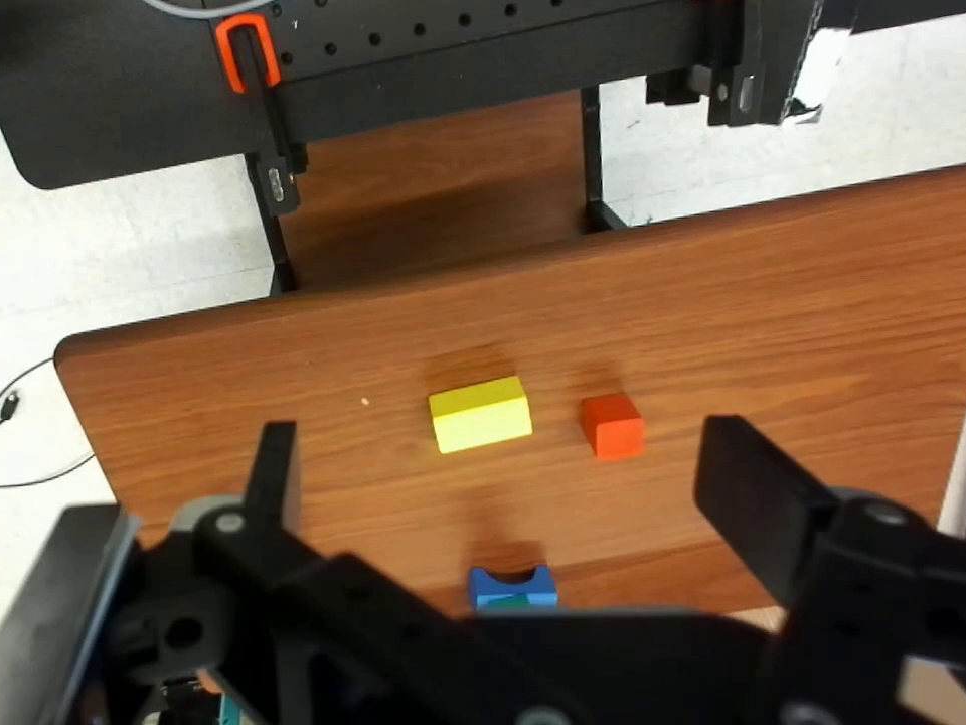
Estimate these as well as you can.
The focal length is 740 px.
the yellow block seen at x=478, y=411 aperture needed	4 centimetres.
